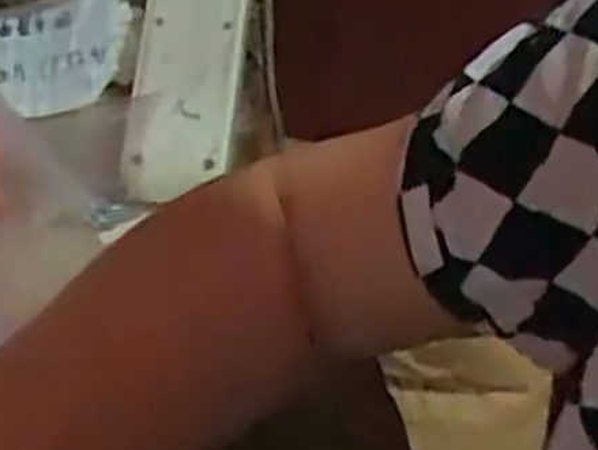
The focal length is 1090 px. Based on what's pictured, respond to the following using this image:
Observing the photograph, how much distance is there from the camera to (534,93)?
1.069 ft

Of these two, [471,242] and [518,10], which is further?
[518,10]

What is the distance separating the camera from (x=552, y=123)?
320 millimetres

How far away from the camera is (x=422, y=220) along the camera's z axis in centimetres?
34.9

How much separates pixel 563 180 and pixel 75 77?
0.407m

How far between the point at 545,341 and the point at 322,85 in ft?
1.935

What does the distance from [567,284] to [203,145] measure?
30.8cm

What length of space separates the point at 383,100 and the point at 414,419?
331mm

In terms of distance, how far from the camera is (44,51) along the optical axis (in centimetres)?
67.0

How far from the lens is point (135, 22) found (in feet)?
2.187

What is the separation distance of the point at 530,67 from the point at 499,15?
2.244 ft

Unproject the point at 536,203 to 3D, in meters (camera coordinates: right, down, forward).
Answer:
(0.069, -0.006, 0.324)

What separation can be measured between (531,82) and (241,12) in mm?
349

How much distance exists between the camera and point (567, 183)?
0.317 meters

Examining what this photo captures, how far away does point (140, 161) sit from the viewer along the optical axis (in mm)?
597

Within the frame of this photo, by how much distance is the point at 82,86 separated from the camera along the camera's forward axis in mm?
661

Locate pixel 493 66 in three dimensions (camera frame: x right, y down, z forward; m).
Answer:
(0.061, -0.050, 0.348)

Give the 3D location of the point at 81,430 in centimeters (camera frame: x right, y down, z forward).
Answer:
(-7.7, 7.3, 38.4)

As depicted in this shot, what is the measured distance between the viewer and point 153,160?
0.598 metres
